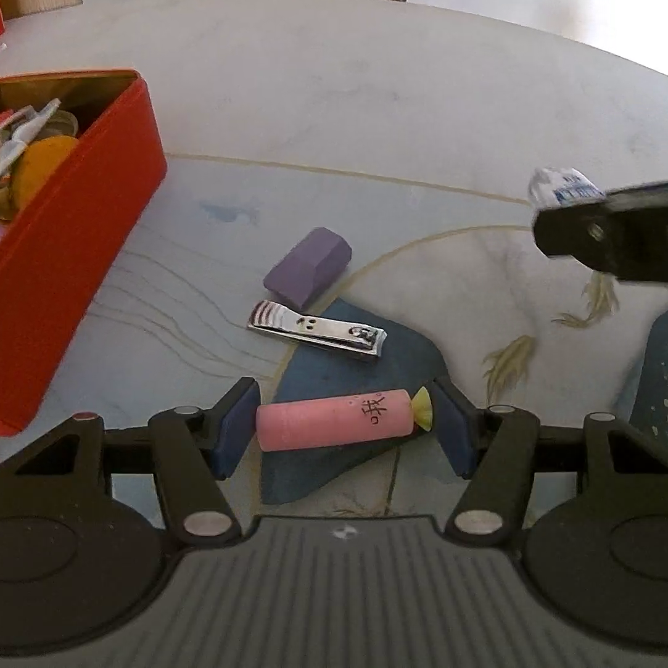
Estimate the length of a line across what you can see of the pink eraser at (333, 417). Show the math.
Real span: about 1.6 cm
Edge pixels: (331, 397), (337, 446)
Span in the image = sqrt((337 - 331)^2 + (446 - 397)^2) = 49 px
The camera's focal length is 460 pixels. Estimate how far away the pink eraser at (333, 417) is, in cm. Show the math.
Depth = focal length * real span / span in the image = 460 * 1.6 / 49 = 15.0 cm
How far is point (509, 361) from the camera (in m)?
0.19
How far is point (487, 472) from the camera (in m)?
0.07
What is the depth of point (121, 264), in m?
0.21
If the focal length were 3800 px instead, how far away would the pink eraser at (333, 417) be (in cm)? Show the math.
Depth = focal length * real span / span in the image = 3800 * 1.6 / 49 = 124.1 cm
